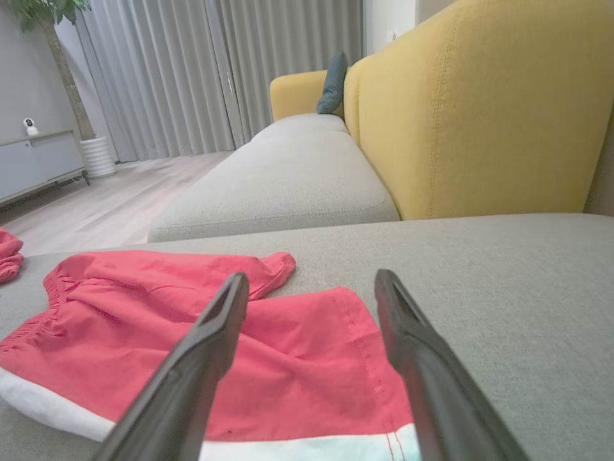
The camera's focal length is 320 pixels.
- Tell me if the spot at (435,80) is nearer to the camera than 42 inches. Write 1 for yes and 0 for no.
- 1
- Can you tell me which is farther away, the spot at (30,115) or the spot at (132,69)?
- The spot at (132,69).
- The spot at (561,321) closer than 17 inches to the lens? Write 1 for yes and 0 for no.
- 1
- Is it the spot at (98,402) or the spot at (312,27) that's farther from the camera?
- The spot at (312,27).
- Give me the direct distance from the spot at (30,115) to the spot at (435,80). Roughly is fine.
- 138 inches.
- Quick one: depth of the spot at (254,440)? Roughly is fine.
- 7 inches.
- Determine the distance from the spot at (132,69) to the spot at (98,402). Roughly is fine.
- 167 inches.
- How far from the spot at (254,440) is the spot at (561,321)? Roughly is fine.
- 9 inches.
